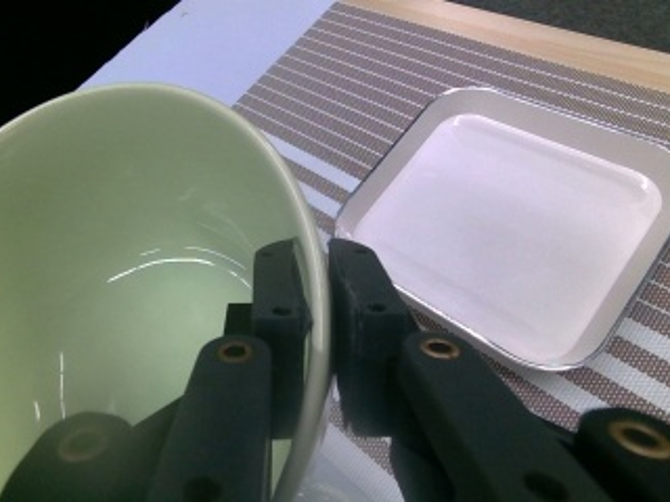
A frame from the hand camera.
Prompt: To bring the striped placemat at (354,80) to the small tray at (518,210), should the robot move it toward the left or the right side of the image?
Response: right

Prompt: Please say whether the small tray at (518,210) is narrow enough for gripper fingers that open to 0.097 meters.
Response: no

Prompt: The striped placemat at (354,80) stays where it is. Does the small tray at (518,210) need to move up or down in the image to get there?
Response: up

